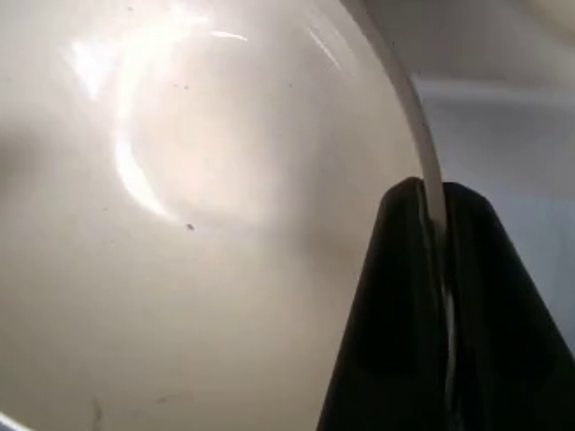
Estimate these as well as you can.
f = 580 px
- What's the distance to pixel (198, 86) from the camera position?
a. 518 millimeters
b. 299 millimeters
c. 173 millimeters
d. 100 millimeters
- c
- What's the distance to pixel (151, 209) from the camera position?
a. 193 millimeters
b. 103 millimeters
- a
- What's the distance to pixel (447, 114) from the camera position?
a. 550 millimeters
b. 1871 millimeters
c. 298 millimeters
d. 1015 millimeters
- a
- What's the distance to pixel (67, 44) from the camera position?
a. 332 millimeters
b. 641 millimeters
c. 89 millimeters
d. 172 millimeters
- d
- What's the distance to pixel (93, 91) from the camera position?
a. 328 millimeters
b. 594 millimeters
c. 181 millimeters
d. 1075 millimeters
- c
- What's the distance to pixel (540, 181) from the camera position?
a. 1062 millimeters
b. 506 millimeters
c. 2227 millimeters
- b
